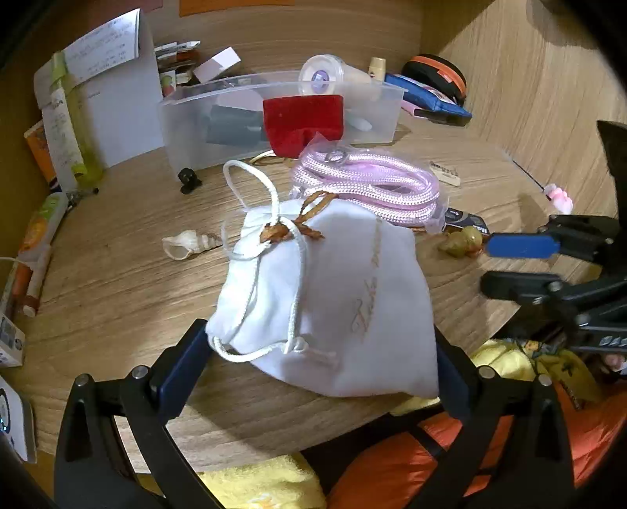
- What depth does the camera see point (280, 163) at, in millimeters? Digits only.
= 227
- how much farther is point (180, 305) compared to point (302, 376)
Use millimeters. Digits only.
= 39
- I want to know how far point (506, 211) is from the camera. Use millimeters. Digits only.
= 199
- Tell me the distance from the viewpoint to point (122, 226). Use millimeters. Digits only.
= 166
- Please compute the straight-line distance between point (180, 305) and point (122, 226). Use millimeters. Digits only.
= 117
- How far from point (283, 260) is point (506, 211), in millimeters? Digits only.
= 253
